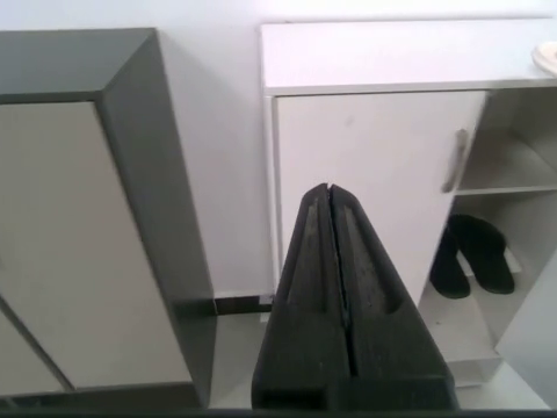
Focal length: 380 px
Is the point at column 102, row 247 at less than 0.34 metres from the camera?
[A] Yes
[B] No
B

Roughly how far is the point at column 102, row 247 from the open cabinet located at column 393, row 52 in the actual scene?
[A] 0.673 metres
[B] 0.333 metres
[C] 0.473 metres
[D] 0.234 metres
C

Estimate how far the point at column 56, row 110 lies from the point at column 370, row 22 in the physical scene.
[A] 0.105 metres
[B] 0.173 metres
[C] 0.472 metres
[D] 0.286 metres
C

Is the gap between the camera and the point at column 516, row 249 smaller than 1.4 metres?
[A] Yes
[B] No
A

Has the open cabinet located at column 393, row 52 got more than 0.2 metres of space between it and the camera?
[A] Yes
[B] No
A

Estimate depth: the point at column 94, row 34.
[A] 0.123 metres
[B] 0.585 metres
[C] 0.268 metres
B

